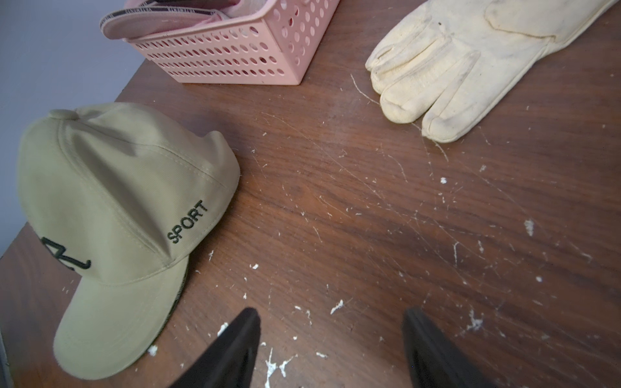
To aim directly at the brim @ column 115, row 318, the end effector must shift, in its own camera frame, down.
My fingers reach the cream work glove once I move 12.2 centimeters right, 10.7 centimeters up and 17.1 centimeters forward.
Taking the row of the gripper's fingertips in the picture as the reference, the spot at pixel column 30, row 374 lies below it.
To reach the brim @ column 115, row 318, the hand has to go left.
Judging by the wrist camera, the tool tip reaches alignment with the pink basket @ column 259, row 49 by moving up.
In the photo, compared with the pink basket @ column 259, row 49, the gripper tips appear lower.
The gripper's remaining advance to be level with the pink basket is 21.9 centimeters.
